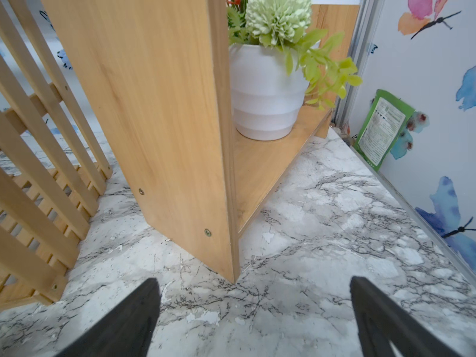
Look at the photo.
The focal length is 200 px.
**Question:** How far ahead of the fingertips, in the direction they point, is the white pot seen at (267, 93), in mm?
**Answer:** 190

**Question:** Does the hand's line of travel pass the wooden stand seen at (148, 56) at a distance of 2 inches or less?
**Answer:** No.

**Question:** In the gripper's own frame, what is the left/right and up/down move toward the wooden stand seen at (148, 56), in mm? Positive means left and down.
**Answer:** (59, -94)

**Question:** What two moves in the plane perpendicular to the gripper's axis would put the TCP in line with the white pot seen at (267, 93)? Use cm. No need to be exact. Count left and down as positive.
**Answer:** (-2, -6)

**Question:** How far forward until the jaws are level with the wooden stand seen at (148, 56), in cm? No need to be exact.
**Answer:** 7

